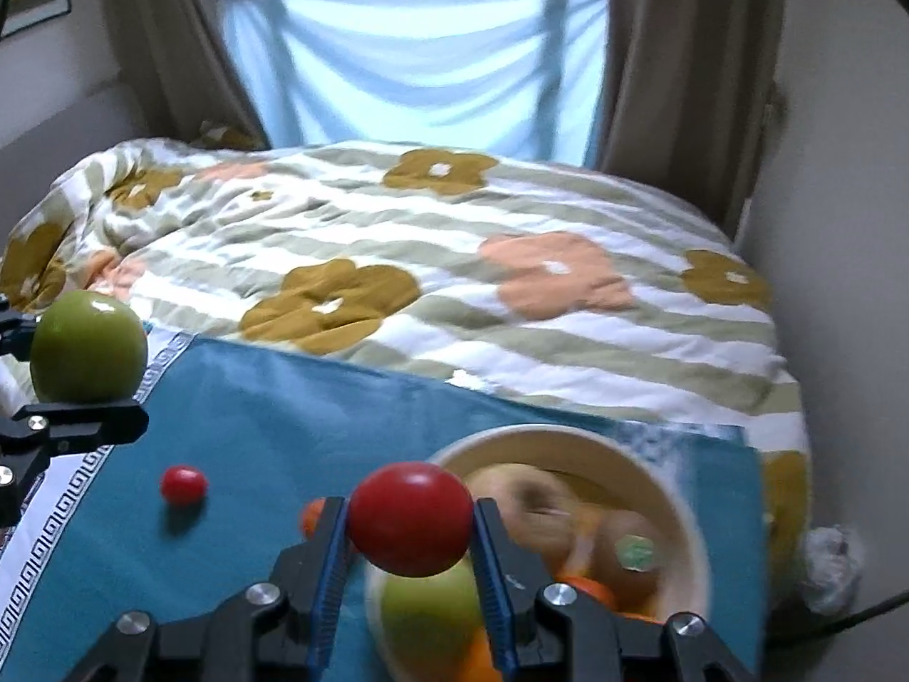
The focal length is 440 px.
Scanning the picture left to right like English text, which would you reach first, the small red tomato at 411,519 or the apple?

the apple

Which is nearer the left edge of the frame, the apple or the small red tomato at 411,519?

the apple

